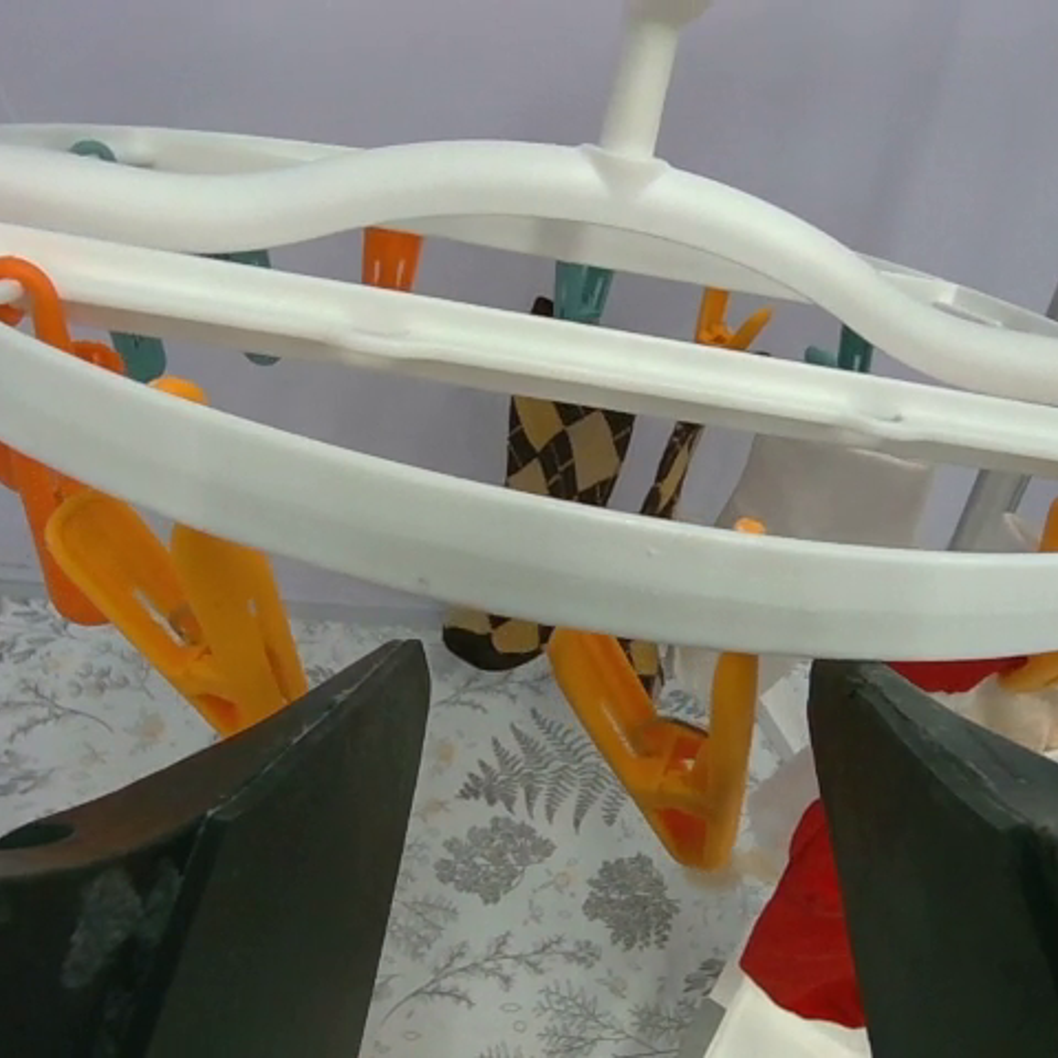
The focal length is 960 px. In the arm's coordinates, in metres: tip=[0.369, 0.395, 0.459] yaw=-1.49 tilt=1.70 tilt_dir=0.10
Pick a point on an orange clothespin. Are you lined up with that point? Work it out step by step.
Orange clothespin: pixel (184, 594)
Where the gripper would land if it went straight down: (606, 687)
Offset right in the picture ≈ -0.071 m
Offset up in the picture ≈ 0.014 m
Picture right, in the arm's axes = (cos(yaw), sin(yaw)) = (cos(-1.49), sin(-1.49)) = (0.081, -0.997)
Picture up, in the arm's axes = (-sin(yaw), cos(yaw)) = (0.997, 0.081)
Move = offset right × picture right + offset up × picture up = -0.071 × (0.081, -0.997) + 0.014 × (0.997, 0.081) = (0.008, 0.072) m
New position = tip + move = (0.369, 0.395) + (0.008, 0.072) = (0.377, 0.467) m
Distance to move = √(0.008² + 0.072²) = 0.072 m
Lined up (within 0.02 m)? 0.072 ≥ 0.02, so no
